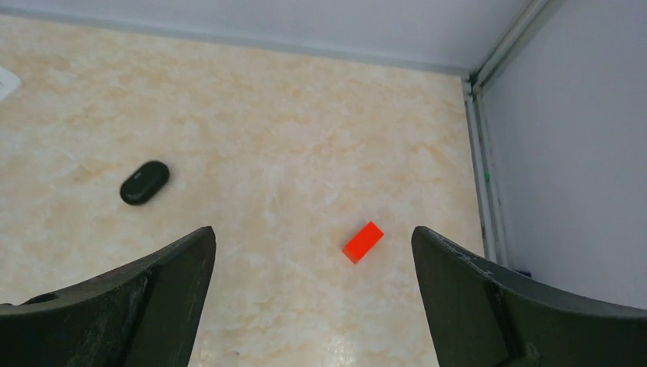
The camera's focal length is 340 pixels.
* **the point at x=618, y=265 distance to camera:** 34cm
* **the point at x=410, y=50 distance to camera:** 59cm
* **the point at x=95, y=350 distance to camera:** 7cm
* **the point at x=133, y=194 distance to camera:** 41cm
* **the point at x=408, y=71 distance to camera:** 59cm
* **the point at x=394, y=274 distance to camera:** 43cm
